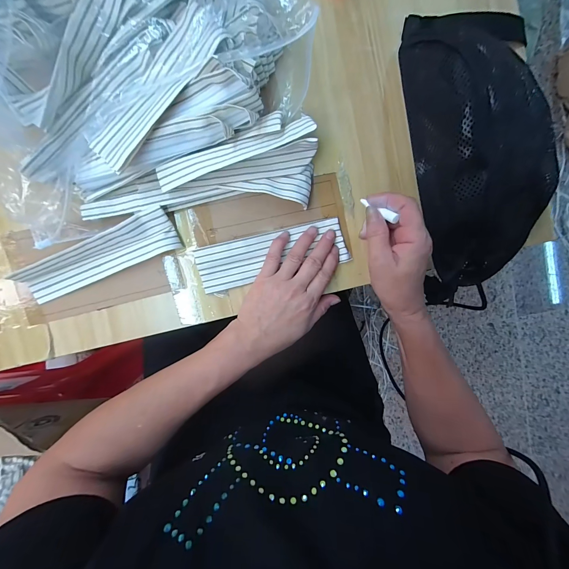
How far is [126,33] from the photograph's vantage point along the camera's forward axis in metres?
0.270

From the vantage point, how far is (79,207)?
0.992 feet

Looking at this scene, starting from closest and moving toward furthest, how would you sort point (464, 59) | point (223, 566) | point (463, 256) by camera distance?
point (223, 566)
point (464, 59)
point (463, 256)

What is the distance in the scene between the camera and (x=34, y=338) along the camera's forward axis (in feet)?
1.081

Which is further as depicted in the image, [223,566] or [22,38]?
[22,38]

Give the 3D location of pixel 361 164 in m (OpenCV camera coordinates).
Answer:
(0.094, -0.144, 0.328)

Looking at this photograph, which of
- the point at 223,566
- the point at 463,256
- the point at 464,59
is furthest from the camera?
the point at 463,256

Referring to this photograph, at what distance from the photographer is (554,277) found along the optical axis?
1.096 meters

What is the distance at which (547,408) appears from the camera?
116.5 centimetres

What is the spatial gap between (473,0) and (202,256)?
0.445 m

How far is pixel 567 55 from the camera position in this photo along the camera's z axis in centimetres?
102.4

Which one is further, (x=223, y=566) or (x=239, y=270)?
(x=239, y=270)

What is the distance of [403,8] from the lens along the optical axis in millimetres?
314

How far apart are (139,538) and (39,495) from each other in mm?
122

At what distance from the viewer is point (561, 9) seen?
1032 mm

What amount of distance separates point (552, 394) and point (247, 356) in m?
1.531

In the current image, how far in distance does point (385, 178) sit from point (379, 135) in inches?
1.99

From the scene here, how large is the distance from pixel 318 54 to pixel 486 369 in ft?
4.295

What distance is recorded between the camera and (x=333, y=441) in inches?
9.23

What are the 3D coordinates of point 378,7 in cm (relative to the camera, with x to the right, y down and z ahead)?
(11.1, -32.3, 31.5)

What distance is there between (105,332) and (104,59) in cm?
27.8

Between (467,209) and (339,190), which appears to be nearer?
(467,209)

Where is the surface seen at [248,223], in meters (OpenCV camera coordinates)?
(-0.040, -0.073, 0.330)
